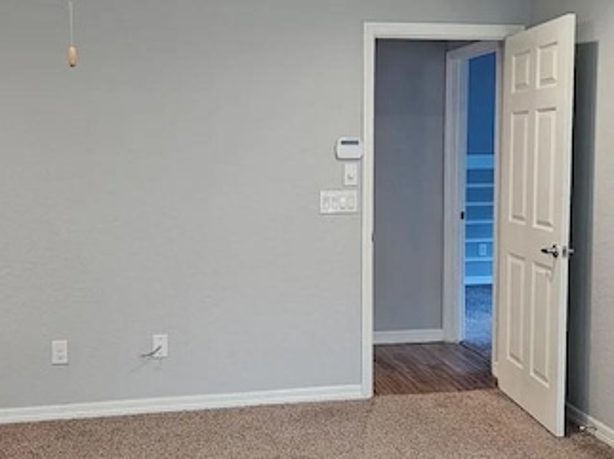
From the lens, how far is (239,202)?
165 inches

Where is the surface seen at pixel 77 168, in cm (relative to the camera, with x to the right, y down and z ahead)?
(-119, -32, 401)

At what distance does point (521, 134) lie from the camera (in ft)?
13.7

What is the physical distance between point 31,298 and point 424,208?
2.90 metres

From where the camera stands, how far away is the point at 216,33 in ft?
13.4

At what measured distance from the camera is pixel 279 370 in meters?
4.31

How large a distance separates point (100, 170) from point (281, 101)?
102 cm

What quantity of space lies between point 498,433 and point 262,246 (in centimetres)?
156

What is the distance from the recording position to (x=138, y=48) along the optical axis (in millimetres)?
4019

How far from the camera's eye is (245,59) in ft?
13.5

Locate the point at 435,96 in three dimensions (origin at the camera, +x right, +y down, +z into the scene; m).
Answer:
(0.94, -0.98, 5.64)

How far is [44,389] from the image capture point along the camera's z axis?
161 inches

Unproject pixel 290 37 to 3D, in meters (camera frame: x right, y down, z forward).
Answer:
(-0.09, -1.04, 4.16)

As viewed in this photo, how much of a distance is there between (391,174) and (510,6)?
1628 mm

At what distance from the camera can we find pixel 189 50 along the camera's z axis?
4.07m

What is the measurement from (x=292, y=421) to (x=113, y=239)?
1.34 meters

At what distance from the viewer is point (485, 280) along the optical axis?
329 inches

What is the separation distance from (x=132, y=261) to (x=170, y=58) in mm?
1091

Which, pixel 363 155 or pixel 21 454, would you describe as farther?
pixel 363 155
